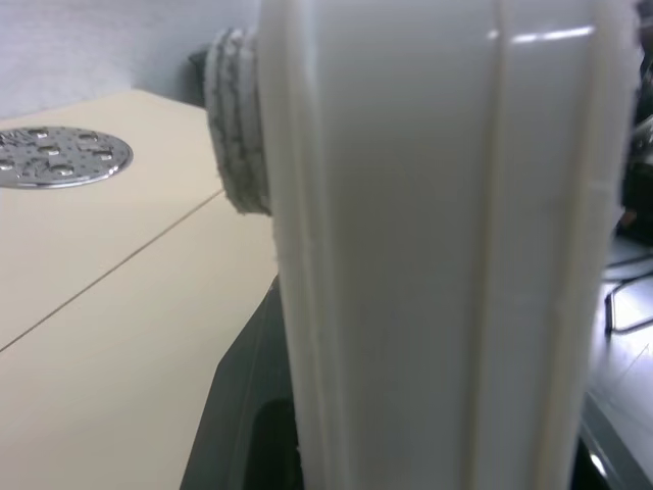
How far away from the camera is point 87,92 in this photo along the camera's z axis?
618mm

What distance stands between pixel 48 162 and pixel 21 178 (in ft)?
0.13

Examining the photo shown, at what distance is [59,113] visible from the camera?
549mm

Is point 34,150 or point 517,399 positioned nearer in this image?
point 517,399

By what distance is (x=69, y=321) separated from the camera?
29.8 centimetres

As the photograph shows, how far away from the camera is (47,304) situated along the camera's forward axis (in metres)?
0.30

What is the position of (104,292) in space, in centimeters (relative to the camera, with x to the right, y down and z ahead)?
(-18.0, 3.7, 32.5)

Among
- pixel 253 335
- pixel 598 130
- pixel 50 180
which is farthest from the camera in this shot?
pixel 50 180

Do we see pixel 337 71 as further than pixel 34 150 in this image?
No

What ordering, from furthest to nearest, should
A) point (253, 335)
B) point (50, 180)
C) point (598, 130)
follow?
point (50, 180), point (253, 335), point (598, 130)

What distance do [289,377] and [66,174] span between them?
0.49 meters

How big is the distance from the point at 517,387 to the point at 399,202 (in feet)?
0.10

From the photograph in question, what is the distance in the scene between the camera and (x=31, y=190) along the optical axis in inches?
16.17

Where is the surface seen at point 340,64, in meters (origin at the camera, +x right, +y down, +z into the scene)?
(0.002, -0.022, 0.047)

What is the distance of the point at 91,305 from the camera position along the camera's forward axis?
312 mm

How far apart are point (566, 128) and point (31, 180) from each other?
1.679ft

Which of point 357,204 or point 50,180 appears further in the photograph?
point 50,180

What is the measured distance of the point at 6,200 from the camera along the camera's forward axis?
390mm

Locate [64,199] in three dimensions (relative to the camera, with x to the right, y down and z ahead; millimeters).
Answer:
(-270, -49, 410)

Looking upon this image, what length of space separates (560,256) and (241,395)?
0.05m

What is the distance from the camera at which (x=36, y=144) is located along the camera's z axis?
18.90 inches

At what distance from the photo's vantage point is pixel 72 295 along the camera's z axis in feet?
1.04

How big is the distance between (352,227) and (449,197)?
1.3 cm
